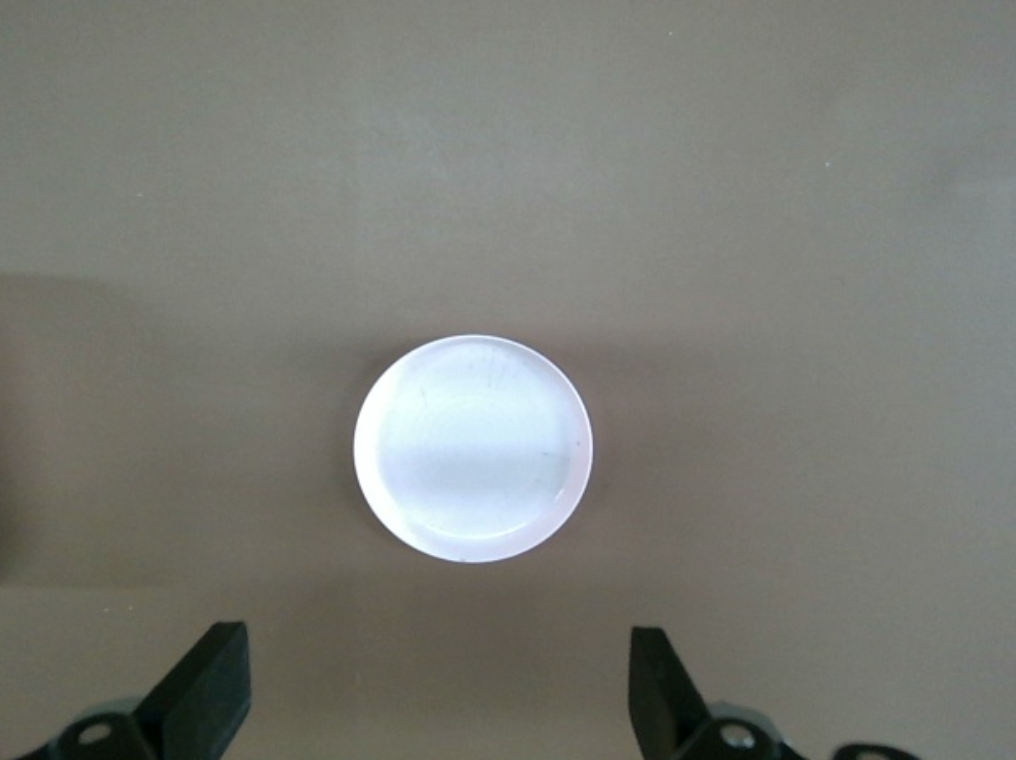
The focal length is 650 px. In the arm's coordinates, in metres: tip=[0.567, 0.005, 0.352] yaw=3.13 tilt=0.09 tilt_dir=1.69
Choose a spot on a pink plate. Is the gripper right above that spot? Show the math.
Pink plate: at (471, 445)
Spot straight below the gripper: (465, 390)
Offset right in the picture ≈ 0.003 m
Offset up in the picture ≈ -0.045 m
Picture right, in the arm's axes = (cos(yaw), sin(yaw)) = (cos(3.13), sin(3.13)) = (-1.000, 0.012)
Picture up, in the arm's axes = (-sin(yaw), cos(yaw)) = (-0.012, -1.000)
Move = offset right × picture right + offset up × picture up = 0.003 × (-1.000, 0.012) + (-0.045) × (-0.012, -1.000) = (-0.002, 0.045) m
Target = tip + move = (0.567, 0.005) + (-0.002, 0.045) = (0.565, 0.050) m
Length of the move = √((-0.002)² + 0.045²) = 0.045 m
Lined up (within 0.02 m)? 0.045 ≥ 0.02, so no
